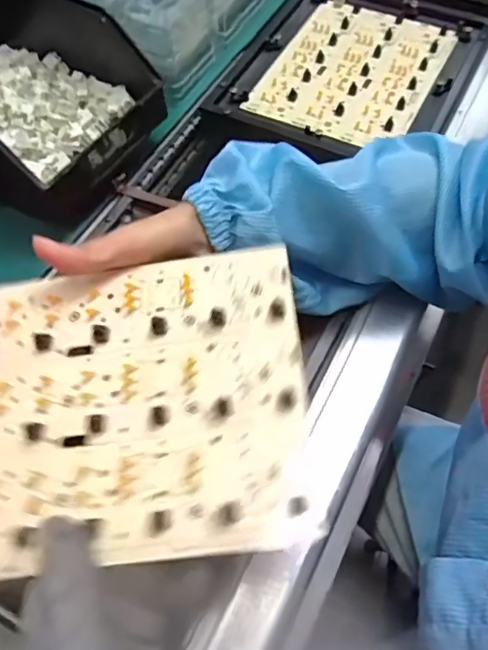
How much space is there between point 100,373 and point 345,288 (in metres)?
0.19

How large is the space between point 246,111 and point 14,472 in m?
0.42

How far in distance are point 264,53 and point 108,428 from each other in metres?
0.48

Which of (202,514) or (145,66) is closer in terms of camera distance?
(202,514)

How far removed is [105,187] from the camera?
1.644ft

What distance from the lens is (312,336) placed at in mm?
426

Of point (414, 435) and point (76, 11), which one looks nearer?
point (76, 11)

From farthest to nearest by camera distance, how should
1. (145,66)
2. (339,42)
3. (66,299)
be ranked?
(339,42), (145,66), (66,299)

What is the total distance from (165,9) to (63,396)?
456mm

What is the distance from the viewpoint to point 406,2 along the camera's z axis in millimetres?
635

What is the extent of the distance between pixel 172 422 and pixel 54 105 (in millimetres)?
372

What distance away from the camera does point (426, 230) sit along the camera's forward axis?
0.38 meters

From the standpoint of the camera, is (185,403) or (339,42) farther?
(339,42)

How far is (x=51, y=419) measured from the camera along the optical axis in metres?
0.32

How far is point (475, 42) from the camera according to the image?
0.60 metres

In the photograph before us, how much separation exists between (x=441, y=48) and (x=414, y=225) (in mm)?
333

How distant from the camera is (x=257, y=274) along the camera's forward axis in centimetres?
33.4

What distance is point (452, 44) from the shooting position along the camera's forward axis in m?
0.60

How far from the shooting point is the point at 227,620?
335mm

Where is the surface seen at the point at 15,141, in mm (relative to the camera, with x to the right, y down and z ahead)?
(-209, -169, 520)

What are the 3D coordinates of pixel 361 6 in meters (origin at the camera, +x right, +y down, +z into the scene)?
(0.139, -0.375, 0.642)

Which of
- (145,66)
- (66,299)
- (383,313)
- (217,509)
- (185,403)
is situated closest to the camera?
(217,509)

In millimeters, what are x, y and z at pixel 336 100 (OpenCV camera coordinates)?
(95, -231, 564)
